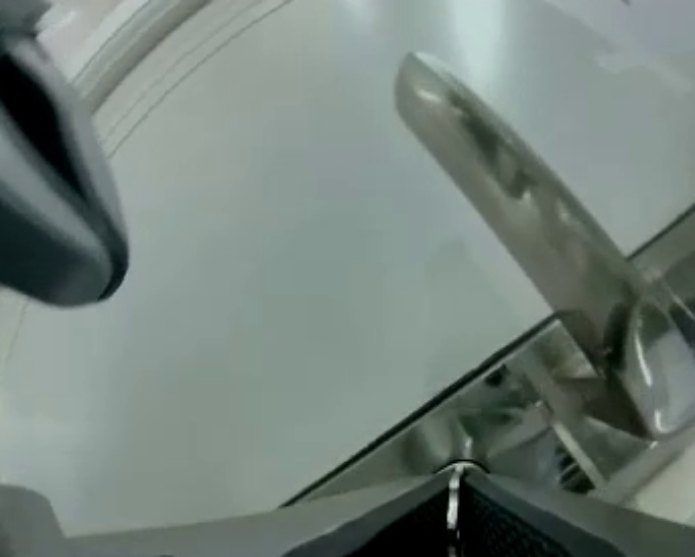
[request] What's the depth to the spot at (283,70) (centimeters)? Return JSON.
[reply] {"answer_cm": 26.2}
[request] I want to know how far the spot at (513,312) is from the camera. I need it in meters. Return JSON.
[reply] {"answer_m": 0.118}
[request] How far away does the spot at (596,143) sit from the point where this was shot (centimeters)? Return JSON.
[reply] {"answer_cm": 12.5}
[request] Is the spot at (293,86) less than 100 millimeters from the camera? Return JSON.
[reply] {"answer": false}
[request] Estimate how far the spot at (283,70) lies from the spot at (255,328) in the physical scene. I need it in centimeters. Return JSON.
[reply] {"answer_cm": 22.5}
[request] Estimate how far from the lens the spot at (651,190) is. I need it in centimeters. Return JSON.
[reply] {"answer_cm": 10.5}
